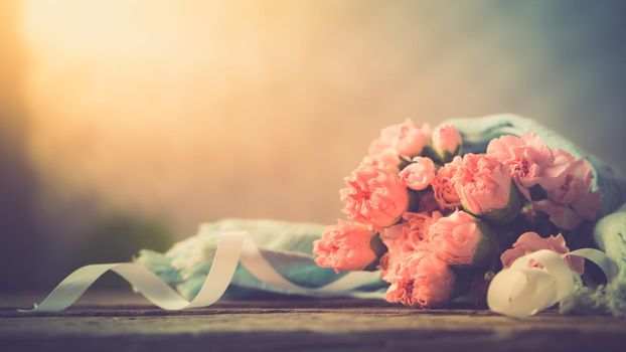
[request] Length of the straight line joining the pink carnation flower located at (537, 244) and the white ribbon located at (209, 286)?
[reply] approx. 21.1cm
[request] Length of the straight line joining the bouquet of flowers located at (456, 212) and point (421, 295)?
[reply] approx. 5.2cm
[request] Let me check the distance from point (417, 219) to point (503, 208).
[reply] approx. 5.6cm
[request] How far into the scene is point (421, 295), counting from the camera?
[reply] approx. 54.6cm
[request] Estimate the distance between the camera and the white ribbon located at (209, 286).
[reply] approx. 61.4cm
